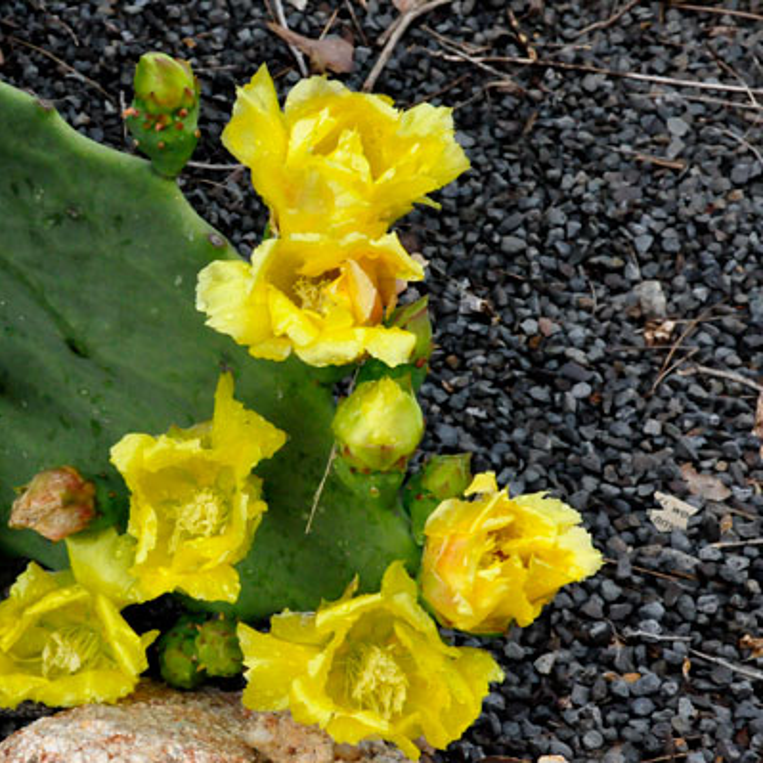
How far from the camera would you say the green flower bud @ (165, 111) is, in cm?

59.7

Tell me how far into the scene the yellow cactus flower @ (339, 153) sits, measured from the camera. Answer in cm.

57.9

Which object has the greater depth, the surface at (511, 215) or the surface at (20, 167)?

surface at (511, 215)

